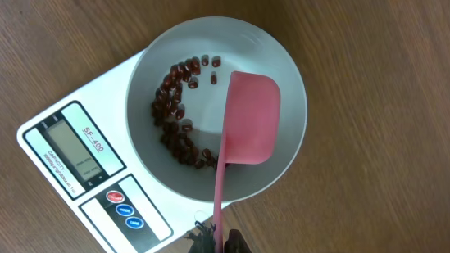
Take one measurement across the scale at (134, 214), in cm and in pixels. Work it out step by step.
True size ~ 15.2 cm
Edges: (76, 90), (169, 242)
Apparent size = sqrt((169 - 76)**2 + (242 - 90)**2) = 178 px
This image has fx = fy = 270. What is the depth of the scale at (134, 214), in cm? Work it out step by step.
Depth = focal length * true size / apparent size = 270 * 15.2 / 178 = 23.1 cm
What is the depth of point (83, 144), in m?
0.22
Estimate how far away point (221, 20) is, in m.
0.16
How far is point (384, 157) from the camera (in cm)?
29.9
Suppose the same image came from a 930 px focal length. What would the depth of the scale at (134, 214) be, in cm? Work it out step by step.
Depth = focal length * true size / apparent size = 930 * 15.2 / 178 = 79.4 cm
